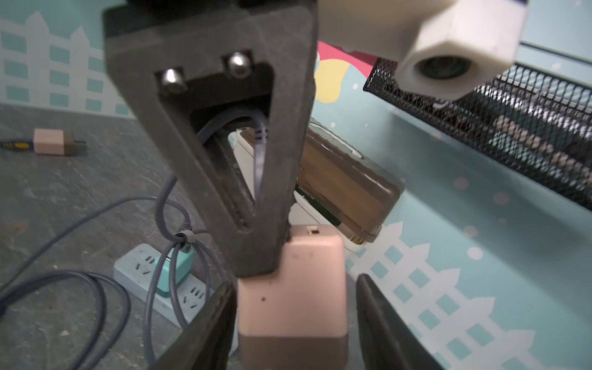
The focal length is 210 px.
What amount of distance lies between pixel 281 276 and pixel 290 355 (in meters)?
0.028

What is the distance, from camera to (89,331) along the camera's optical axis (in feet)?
0.701

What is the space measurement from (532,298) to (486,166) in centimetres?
21.3

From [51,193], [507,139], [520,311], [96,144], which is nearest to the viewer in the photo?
[507,139]

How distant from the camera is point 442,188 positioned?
0.402 metres

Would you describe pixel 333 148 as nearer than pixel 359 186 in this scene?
No

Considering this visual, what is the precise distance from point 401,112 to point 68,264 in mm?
582

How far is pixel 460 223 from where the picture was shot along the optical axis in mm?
389

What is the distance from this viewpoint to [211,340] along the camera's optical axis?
0.069 meters

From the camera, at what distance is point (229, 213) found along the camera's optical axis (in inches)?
2.81

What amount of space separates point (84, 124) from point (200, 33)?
1.906 feet

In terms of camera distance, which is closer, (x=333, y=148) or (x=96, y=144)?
(x=333, y=148)

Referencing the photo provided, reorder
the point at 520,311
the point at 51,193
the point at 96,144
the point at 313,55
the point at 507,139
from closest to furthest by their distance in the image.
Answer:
1. the point at 313,55
2. the point at 507,139
3. the point at 51,193
4. the point at 520,311
5. the point at 96,144

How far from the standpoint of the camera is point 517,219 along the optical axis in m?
0.345

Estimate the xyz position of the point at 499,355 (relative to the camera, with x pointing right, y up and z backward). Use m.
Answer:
(0.369, -0.293, -0.368)

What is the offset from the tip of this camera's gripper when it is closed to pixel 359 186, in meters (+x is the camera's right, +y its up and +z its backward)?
(0.101, 0.041, -0.217)

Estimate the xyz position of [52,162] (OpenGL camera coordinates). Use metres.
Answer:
(-0.396, 0.026, -0.342)

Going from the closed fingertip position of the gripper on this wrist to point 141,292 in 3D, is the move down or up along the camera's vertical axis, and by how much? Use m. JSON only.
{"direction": "down", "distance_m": 0.075}

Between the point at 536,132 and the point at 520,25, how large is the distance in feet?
0.811

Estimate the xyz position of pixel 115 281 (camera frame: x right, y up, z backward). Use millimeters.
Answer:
(-218, -118, -255)

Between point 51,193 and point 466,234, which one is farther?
point 466,234

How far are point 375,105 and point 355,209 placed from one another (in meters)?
0.267

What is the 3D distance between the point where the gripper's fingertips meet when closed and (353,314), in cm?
37.2

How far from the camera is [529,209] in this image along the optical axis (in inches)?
13.25

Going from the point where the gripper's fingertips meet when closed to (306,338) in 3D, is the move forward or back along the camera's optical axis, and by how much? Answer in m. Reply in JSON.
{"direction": "back", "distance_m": 0.020}

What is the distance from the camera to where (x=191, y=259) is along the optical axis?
258mm

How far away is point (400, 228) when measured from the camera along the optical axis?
44.9 cm
